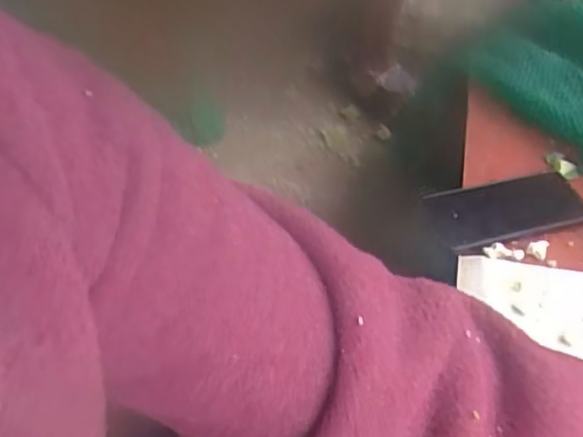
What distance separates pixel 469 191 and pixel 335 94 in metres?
0.757

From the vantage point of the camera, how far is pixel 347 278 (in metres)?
0.230

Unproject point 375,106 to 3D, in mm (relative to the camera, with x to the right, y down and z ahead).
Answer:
(179, -234, 1338)

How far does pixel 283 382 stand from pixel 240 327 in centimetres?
2.7

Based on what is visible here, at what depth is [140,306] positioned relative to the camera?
193mm

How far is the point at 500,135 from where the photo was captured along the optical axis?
27.41 inches

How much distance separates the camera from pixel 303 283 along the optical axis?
0.223 metres

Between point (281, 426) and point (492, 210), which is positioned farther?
point (492, 210)

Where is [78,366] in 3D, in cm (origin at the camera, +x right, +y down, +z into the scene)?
(-5.7, 4.0, 17.7)

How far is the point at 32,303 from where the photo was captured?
0.516 feet

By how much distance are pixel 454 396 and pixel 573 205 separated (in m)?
0.423

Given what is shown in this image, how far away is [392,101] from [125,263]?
117.6cm

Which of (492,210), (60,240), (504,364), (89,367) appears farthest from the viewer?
(492,210)

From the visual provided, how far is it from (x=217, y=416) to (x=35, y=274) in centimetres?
9.4

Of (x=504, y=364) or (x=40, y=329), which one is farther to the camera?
(x=504, y=364)

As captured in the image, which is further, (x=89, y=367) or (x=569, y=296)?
(x=569, y=296)

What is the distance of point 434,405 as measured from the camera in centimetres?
25.0

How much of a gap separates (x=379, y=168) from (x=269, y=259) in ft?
3.725

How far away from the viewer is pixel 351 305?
224 mm

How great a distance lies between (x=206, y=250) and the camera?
201mm

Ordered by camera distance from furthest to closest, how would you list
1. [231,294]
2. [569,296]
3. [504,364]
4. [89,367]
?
1. [569,296]
2. [504,364]
3. [231,294]
4. [89,367]

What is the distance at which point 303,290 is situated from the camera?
0.222 metres

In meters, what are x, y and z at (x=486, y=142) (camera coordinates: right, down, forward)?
(0.216, -0.083, 0.693)
